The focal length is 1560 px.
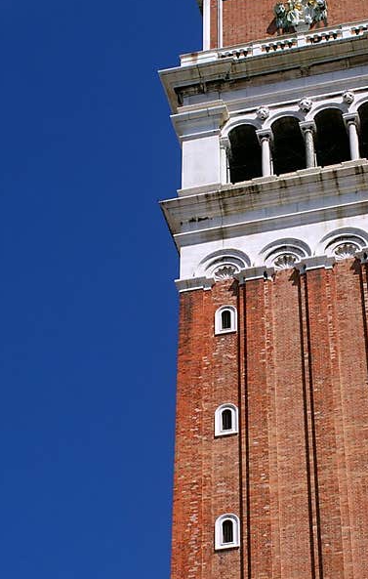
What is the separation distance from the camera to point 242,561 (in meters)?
38.3

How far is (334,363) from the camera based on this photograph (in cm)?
4205

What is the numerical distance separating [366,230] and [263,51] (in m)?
9.99

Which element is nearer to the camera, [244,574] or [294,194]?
[244,574]

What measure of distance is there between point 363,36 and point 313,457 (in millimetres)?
16461

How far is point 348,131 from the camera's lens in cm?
4851

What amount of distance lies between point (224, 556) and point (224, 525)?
38.5 inches

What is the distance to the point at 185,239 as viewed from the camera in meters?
46.8

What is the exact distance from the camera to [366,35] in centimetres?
5050

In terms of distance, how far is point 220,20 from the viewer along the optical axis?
55409mm

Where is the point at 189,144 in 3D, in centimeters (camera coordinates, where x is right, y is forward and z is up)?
(20, 5008, 460)

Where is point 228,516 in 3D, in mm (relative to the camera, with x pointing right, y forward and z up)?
(1135, 39397, -5792)

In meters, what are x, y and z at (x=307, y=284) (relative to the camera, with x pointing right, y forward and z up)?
(3.53, 44.25, 0.14)

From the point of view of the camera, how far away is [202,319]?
146 ft

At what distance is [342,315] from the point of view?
43208mm

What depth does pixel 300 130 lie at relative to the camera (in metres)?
49.4

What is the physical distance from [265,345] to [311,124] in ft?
29.9

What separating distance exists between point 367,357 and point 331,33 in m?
14.3

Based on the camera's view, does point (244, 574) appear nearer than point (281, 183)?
Yes

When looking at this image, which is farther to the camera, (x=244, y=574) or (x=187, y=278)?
(x=187, y=278)

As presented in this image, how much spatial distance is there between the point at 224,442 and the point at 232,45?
17822 millimetres
